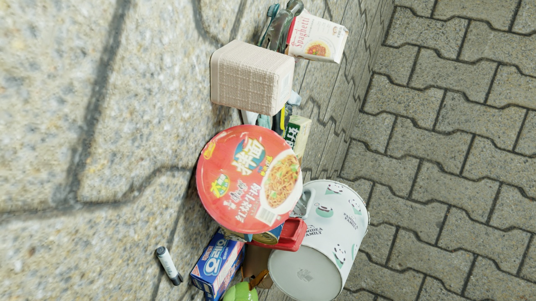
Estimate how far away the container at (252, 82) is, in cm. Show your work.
Endpoints: (210, 67), (292, 86)
Actual span ≈ 13.6 cm
Apparent span = sqrt((292 - 210)^2 + (86 - 67)^2) = 84 px
Focal length ≈ 380 px
Distance from the camera = focal length * actual span / apparent span = 380 * 13.6 / 84 = 61.5 cm
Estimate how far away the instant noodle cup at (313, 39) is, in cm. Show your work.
Endpoints: (289, 30), (344, 46)
Actual span ≈ 13.0 cm
Apparent span = sqrt((344 - 289)^2 + (46 - 30)^2) = 57 px
Distance from the camera = focal length * actual span / apparent span = 380 * 13.0 / 57 = 86.7 cm
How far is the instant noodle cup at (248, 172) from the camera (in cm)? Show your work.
Endpoints: (248, 124), (249, 234)
Actual span ≈ 19.8 cm
Apparent span = sqrt((249 - 248)^2 + (234 - 124)^2) = 110 px
Distance from the camera = focal length * actual span / apparent span = 380 * 19.8 / 110 = 68.4 cm
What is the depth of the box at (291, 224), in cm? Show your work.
Endpoints: (255, 245), (313, 188)
Actual span ≈ 19.5 cm
Apparent span = sqrt((313 - 255)^2 + (245 - 188)^2) = 81 px
Distance from the camera = focal length * actual span / apparent span = 380 * 19.5 / 81 = 91.5 cm
